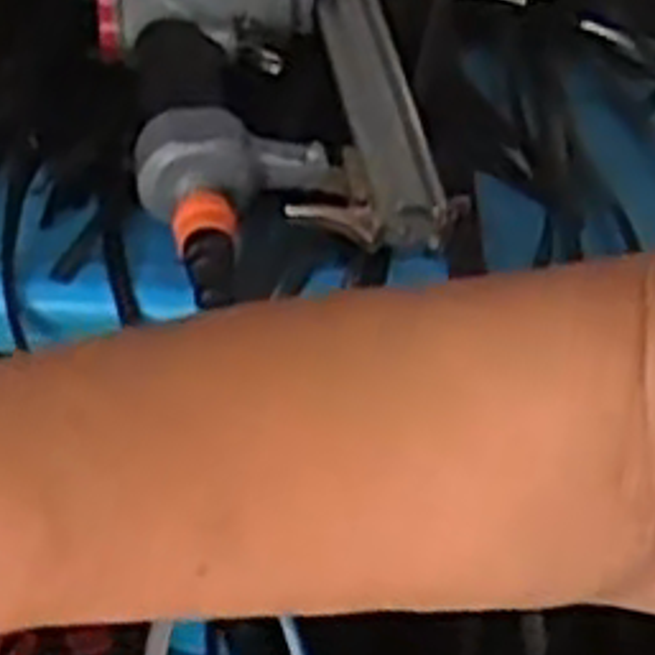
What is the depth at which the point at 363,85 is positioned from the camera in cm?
75.1

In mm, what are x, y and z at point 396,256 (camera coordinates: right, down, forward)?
(31, -32, 694)

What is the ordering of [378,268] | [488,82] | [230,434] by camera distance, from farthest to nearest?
[488,82] → [378,268] → [230,434]

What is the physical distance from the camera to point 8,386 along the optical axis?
32.8 cm

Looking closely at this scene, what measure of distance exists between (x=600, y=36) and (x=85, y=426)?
0.574m

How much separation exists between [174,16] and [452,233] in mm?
201

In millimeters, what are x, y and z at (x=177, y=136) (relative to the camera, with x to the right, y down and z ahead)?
(-68, -86, 697)

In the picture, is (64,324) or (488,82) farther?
(488,82)

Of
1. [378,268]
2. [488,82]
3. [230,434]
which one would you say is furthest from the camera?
[488,82]

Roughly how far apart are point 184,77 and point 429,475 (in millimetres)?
490

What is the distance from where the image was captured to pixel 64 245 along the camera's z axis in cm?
71.4

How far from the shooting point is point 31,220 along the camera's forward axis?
0.752m

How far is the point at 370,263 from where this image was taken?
69.4 cm

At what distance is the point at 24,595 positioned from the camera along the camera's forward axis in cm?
31.8

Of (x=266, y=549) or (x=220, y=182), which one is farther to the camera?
(x=220, y=182)

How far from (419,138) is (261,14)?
0.131m

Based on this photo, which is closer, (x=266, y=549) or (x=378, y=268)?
(x=266, y=549)

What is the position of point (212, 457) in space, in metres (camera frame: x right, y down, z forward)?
(-0.025, 0.028, 0.339)

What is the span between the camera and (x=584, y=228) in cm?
71.4

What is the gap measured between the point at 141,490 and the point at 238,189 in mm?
386

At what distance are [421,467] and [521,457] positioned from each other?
2.4cm

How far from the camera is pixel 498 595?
380 millimetres

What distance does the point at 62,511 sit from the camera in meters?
0.319
